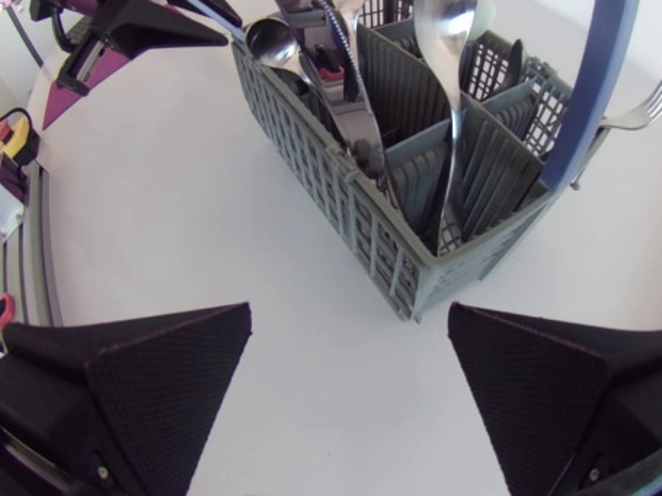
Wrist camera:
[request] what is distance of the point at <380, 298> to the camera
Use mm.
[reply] 227 mm.
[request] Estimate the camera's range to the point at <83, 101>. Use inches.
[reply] 16.4 in.
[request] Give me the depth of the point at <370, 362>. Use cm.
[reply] 20.9 cm.
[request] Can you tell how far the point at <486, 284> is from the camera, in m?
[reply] 0.221 m.
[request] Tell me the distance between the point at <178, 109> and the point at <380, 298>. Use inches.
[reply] 12.7 in.
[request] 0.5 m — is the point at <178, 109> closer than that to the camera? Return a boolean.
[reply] True
